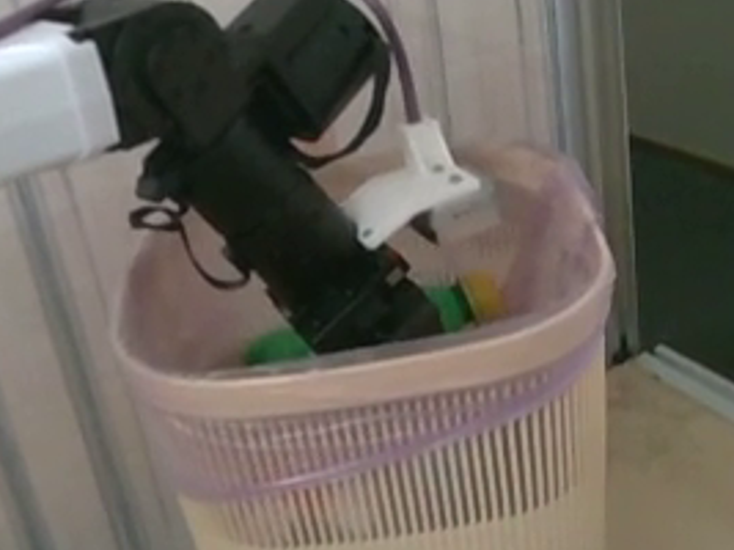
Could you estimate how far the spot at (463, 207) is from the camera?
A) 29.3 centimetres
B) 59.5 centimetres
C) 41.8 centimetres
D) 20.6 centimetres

B)

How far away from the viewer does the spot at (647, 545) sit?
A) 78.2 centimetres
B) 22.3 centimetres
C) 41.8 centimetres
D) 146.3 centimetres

A)

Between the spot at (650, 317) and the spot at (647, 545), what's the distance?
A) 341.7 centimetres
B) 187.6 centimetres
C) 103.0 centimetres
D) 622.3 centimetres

B)

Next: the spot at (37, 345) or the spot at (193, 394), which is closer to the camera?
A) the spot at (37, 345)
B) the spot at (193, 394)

B)

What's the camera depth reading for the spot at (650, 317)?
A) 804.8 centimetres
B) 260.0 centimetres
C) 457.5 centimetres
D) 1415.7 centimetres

B)

